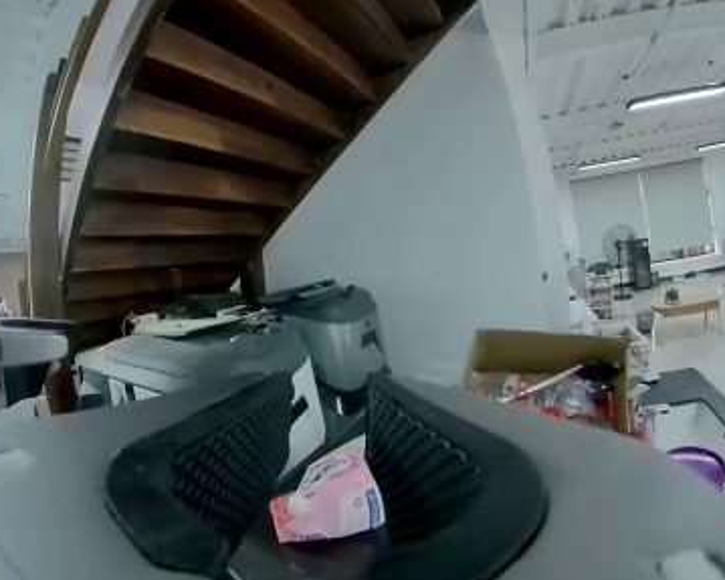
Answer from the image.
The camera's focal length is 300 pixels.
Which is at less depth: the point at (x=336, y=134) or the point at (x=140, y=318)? Of the point at (x=336, y=134) and the point at (x=140, y=318), the lower depth value goes to the point at (x=140, y=318).
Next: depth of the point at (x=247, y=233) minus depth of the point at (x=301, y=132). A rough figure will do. Compared with the point at (x=301, y=132), the point at (x=247, y=233) is farther from the lens by 0.4 meters.
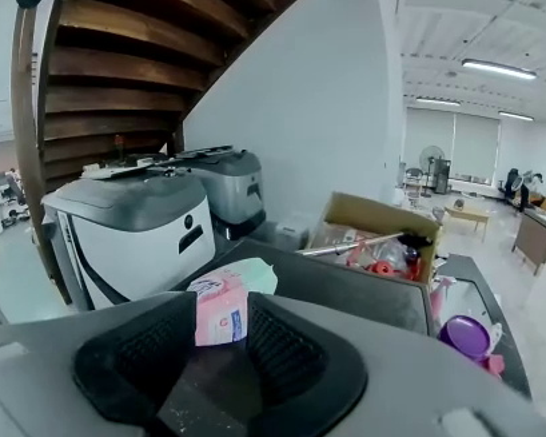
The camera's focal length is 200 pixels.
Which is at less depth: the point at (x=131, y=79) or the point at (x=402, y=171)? Of the point at (x=131, y=79) and the point at (x=402, y=171), the lower depth value goes to the point at (x=131, y=79).
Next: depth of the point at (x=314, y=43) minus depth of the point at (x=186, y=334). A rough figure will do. Compared with the point at (x=186, y=334), the point at (x=314, y=43) is farther from the lens by 0.9 meters.
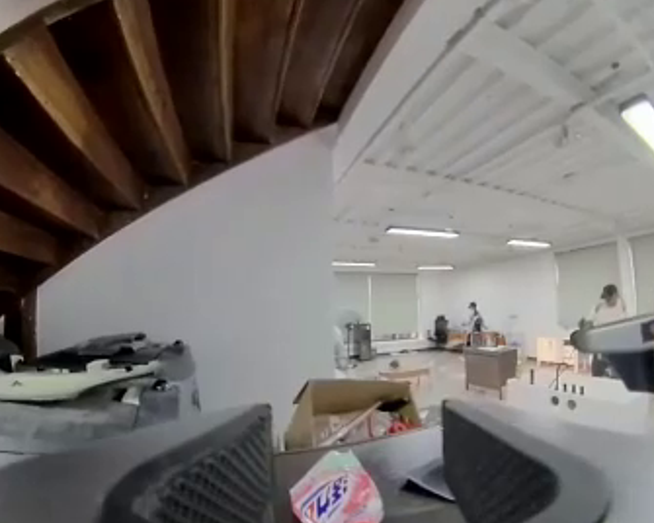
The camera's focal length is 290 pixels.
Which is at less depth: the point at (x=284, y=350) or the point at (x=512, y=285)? Of the point at (x=284, y=350) and the point at (x=512, y=285), the lower depth value goes to the point at (x=284, y=350).
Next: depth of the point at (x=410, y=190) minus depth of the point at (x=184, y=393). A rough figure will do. Compared with the point at (x=184, y=393), the point at (x=410, y=190) is farther from the lens by 2.1 meters.
